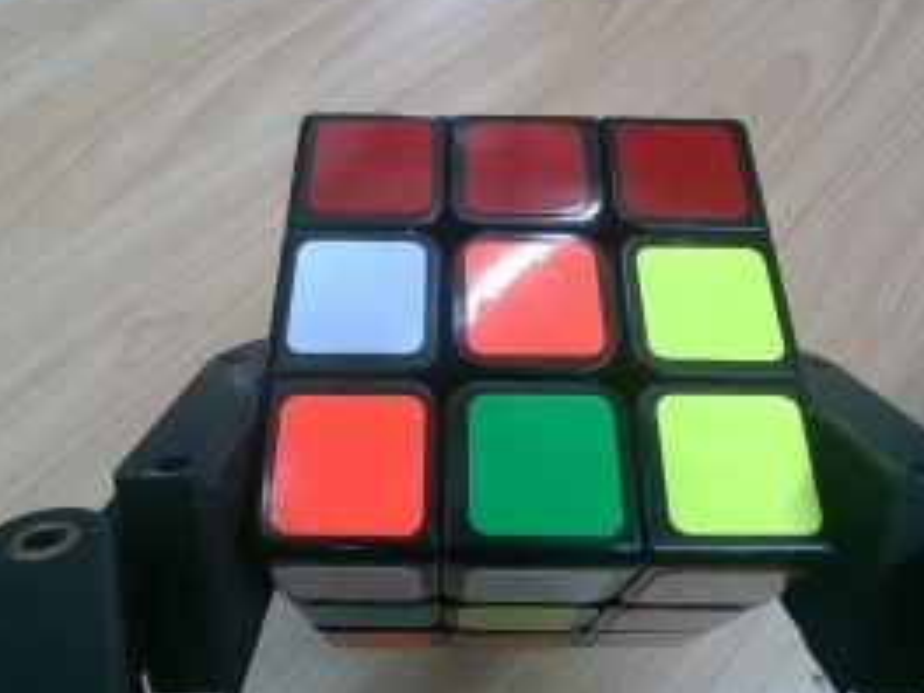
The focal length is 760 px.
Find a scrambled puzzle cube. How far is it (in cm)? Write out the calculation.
Location: (540, 488)
Edges: (271, 381), (799, 381)
Size in the image = 799 − 271 = 528 px
True size ≈ 5.9 cm
Distance from the camera = focal length × true size ÷ size in the image = 760 × 5.9 ÷ 528 = 8.5 cm
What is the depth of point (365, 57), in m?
0.256
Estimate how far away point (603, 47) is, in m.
0.256
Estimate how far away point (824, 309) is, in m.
0.202
